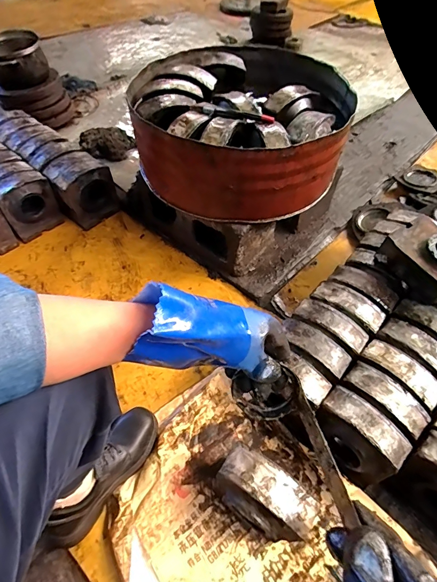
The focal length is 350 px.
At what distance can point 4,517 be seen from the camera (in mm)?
333

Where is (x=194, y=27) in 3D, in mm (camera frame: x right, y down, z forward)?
(-137, -1519, 1988)

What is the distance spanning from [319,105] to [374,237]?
359 mm

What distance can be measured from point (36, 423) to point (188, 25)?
2.35m

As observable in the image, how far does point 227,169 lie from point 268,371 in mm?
472

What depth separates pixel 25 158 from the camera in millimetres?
1120

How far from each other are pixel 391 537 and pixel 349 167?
4.042 ft

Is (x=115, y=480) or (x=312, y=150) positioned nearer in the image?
(x=115, y=480)

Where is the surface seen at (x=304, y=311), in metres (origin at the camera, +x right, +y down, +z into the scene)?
(0.186, 0.045, 0.747)

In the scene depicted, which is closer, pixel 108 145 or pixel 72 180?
pixel 72 180

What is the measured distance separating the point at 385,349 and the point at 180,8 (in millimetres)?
2509

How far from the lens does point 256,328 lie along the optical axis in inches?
14.64

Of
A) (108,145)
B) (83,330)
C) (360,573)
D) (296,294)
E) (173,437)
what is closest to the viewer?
(360,573)

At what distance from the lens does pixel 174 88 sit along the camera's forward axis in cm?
84.0

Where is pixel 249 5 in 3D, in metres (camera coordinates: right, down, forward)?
(0.194, -1.808, 2.185)

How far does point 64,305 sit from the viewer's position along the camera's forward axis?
1.035 feet

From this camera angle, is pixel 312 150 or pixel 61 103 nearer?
pixel 312 150

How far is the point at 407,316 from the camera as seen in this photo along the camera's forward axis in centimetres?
74.1

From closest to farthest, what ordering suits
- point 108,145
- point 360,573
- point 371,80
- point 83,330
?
point 360,573
point 83,330
point 108,145
point 371,80

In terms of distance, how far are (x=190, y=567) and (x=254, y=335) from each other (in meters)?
0.49

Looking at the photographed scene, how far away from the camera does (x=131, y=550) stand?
59.4 cm

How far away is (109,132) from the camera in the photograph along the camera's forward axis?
131.4cm

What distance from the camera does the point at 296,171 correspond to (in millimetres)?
755
